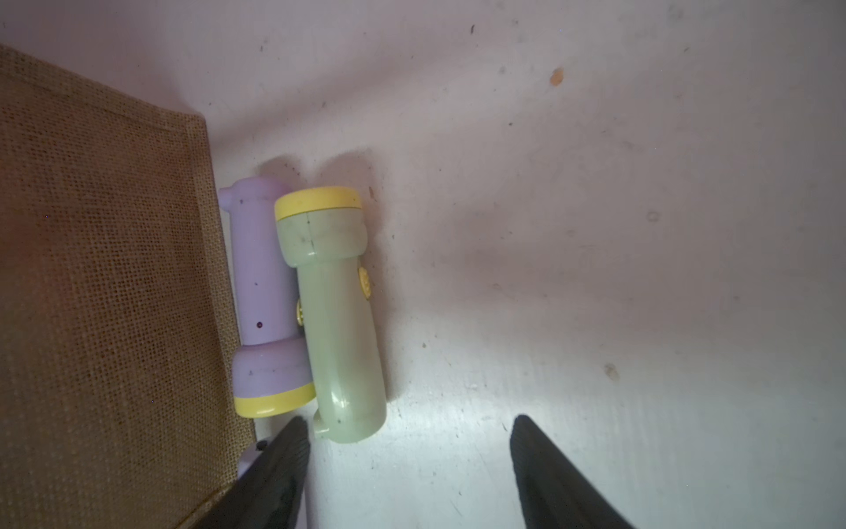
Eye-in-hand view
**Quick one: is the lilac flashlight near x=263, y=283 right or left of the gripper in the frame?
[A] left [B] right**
A

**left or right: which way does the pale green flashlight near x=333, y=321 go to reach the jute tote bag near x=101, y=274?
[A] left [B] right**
A

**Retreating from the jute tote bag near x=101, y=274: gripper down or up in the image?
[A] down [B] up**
A

